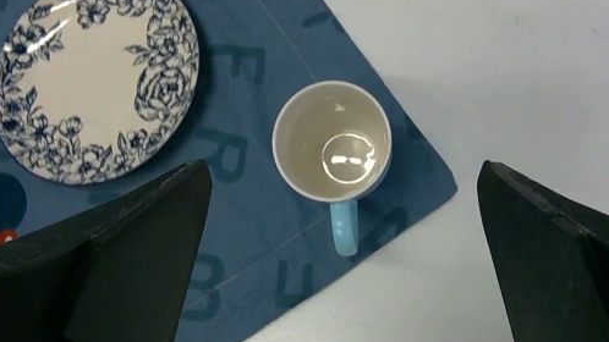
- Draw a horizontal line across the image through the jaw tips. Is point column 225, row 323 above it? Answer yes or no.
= No.
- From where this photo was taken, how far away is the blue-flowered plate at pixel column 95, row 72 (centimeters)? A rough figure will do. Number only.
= 47
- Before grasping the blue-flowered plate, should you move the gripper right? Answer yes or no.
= No.
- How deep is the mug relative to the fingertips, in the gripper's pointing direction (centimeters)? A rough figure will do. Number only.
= 17
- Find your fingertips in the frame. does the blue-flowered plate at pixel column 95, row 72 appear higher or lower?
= Higher.
